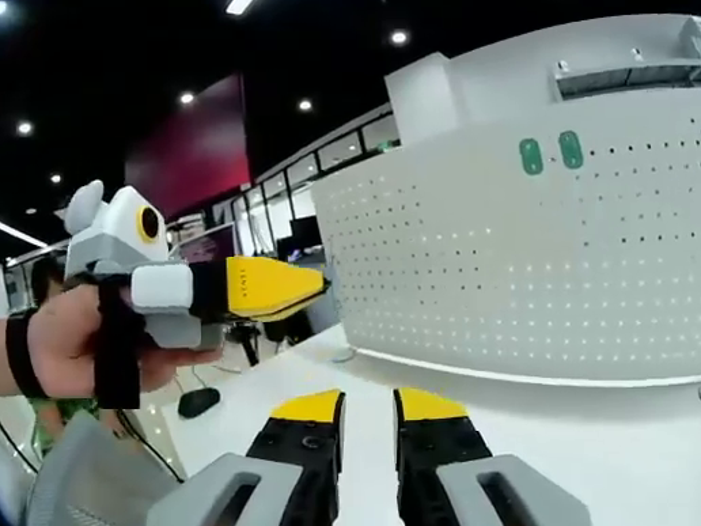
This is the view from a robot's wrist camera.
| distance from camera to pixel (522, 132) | 27 centimetres |
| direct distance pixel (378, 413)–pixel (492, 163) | 38 centimetres |
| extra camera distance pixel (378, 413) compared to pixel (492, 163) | 7 centimetres |
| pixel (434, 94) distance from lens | 236 centimetres |
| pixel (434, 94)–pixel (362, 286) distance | 260 centimetres |
